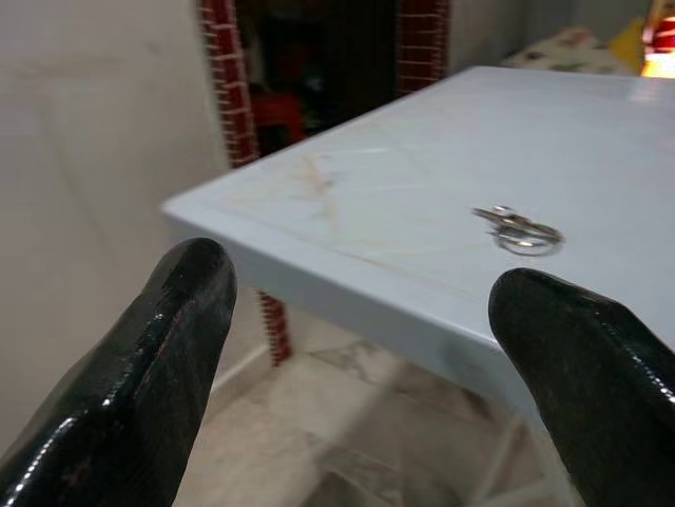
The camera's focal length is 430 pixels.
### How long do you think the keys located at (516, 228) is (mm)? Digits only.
71

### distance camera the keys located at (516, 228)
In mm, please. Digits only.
316

